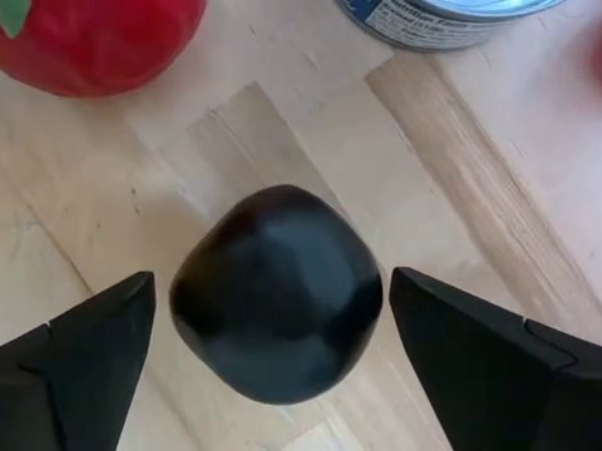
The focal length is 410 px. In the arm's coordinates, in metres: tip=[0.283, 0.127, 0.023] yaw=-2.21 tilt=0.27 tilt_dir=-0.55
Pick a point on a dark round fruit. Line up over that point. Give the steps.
Dark round fruit: pixel (276, 295)
Spot straight below the gripper: (283, 291)
Gap right in the image ~ -0.003 m
Gap up in the image ~ 0.004 m
Image right, in the arm's axes = (cos(yaw), sin(yaw)) = (cos(-2.21), sin(-2.21)) = (-0.597, -0.803)
Image up, in the arm's axes = (-sin(yaw), cos(yaw)) = (0.803, -0.597)
Move = gap right * image right + gap up * image up = -0.003 * (-0.597, -0.803) + 0.004 * (0.803, -0.597) = (0.005, 0.000) m
Goal = tip + move = (0.283, 0.127) + (0.005, 0.000) = (0.288, 0.127) m
Distance to move = sqrt(0.005**2 + 0.000**2) = 0.005 m
Lined up before the move (within 0.02 m)? 0.005 < 0.02, so yes
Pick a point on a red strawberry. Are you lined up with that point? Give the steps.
Red strawberry: pixel (77, 36)
Spot straight below the gripper: (283, 291)
Gap right in the image ~ -0.045 m
Gap up in the image ~ 0.059 m
Image right, in the arm's axes = (cos(yaw), sin(yaw)) = (cos(-2.21), sin(-2.21)) = (-0.597, -0.803)
Image up, in the arm's axes = (-sin(yaw), cos(yaw)) = (0.803, -0.597)
Move = gap right * image right + gap up * image up = -0.045 * (-0.597, -0.803) + 0.059 * (0.803, -0.597) = (0.074, 0.001) m
Goal = tip + move = (0.283, 0.127) + (0.074, 0.001) = (0.357, 0.128) m
Distance to move = sqrt(0.074**2 + 0.001**2) = 0.074 m
Lined up (within 0.02 m)? 0.074 >= 0.02, so no
